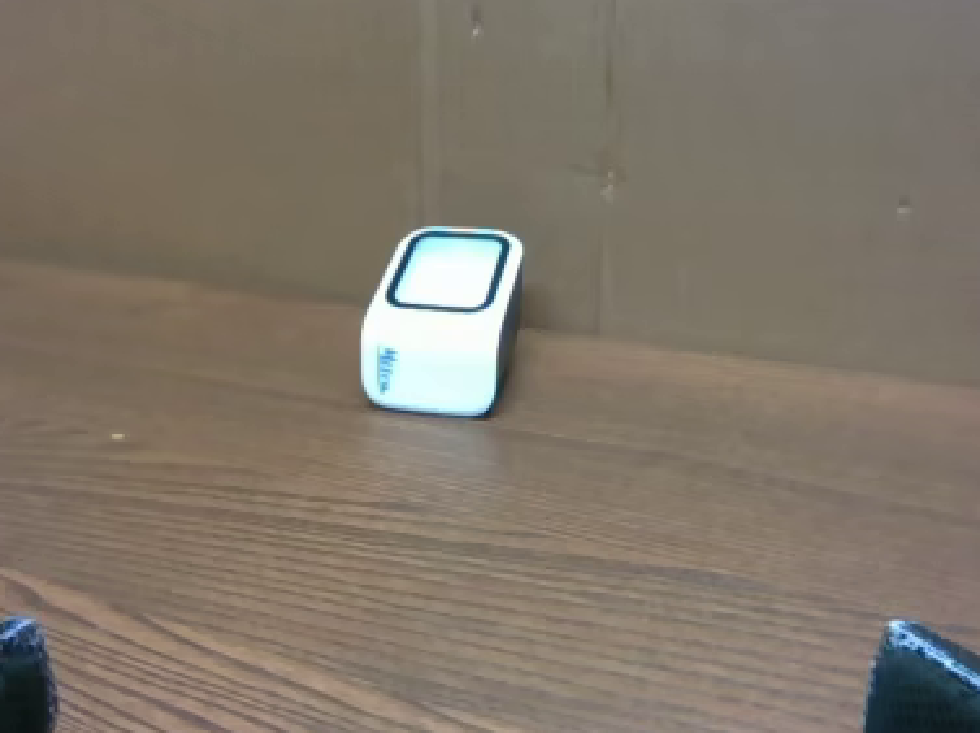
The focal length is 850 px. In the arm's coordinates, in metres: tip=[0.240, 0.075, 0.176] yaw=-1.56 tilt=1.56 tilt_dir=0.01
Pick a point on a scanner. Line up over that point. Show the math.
Scanner: at (443, 323)
Spot straight below the gripper: below the image
Offset right in the image ≈ -0.012 m
Offset up in the image ≈ 0.412 m
Image right, in the arm's axes = (cos(yaw), sin(yaw)) = (cos(-1.56), sin(-1.56)) = (0.011, -1.000)
Image up, in the arm's axes = (-sin(yaw), cos(yaw)) = (1.000, 0.011)
Move = offset right × image right + offset up × image up = -0.012 × (0.011, -1.000) + 0.412 × (1.000, 0.011) = (0.412, 0.017) m
Goal = tip + move = (0.240, 0.075) + (0.412, 0.017) = (0.652, 0.092) m
Distance to move = √(0.412² + 0.017²) = 0.412 m
Lined up before moving (within 0.02 m)? 0.412 ≥ 0.02, so no
